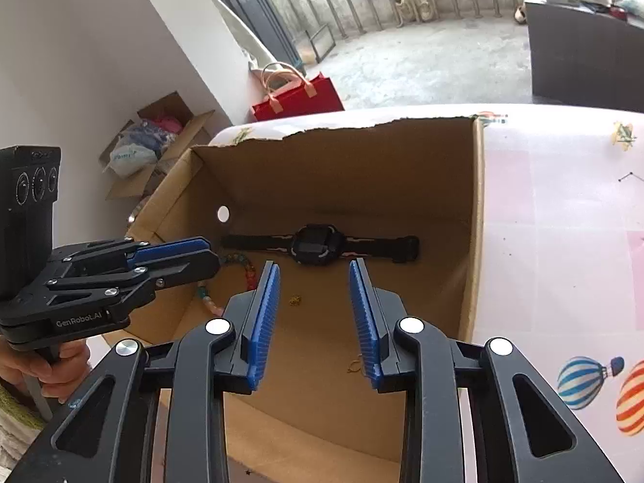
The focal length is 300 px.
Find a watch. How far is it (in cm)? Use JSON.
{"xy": [315, 245], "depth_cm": 26.2}
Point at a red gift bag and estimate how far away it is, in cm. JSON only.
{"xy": [302, 96], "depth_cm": 107.7}
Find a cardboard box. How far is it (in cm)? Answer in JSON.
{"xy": [315, 429], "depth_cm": 17.3}
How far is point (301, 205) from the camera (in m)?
0.310
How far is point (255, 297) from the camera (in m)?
0.096
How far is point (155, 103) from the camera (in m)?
1.100
